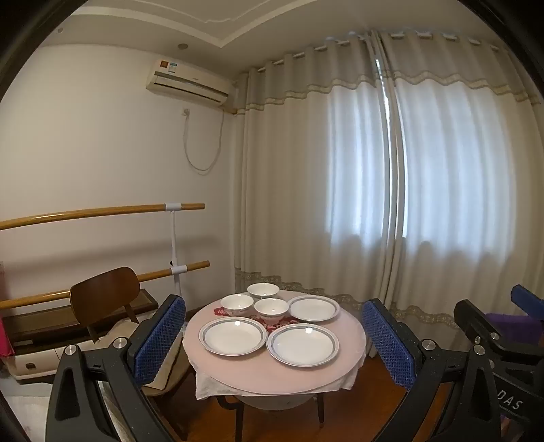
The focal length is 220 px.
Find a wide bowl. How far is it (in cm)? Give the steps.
Location: (237, 304)
Opposite edges: (220, 304), (252, 304)
Apparent span = 252 − 220 = 32 px
Real span ≈ 11.3 cm
Distance = focal length × real span ÷ apparent span = 220 × 11.3 ÷ 32 = 77.7 cm
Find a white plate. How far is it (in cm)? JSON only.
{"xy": [235, 335], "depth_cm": 55.8}
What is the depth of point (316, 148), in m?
1.585
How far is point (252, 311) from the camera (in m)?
0.718
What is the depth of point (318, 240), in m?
1.646
